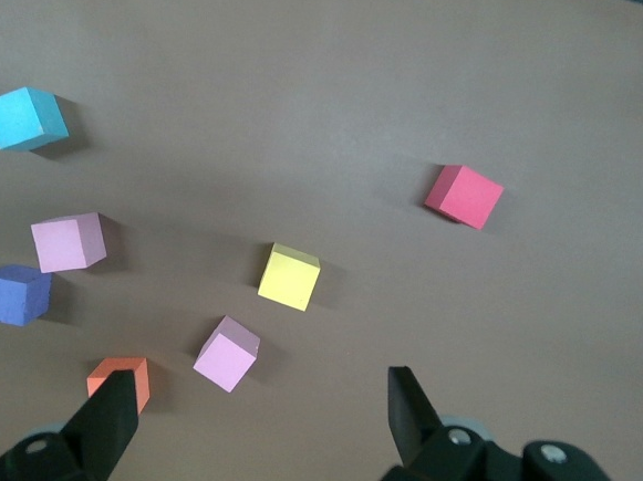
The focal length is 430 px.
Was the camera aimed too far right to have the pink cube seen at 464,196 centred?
No
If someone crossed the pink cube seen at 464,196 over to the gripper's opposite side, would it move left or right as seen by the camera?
Left
